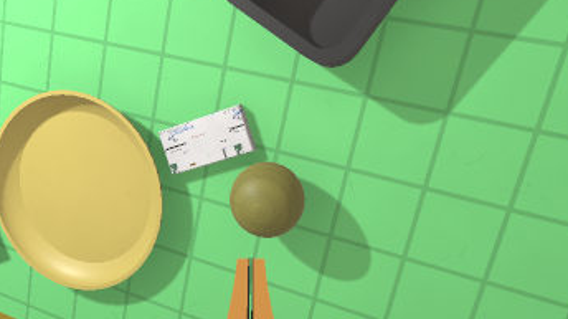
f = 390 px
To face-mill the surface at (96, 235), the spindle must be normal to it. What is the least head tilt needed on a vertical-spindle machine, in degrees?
0
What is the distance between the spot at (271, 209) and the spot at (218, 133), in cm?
8
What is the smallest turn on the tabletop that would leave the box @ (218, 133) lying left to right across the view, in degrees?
18
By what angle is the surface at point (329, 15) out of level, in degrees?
0
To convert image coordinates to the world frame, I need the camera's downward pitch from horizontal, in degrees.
75
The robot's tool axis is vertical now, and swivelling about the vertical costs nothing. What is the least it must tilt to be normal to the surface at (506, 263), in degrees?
0
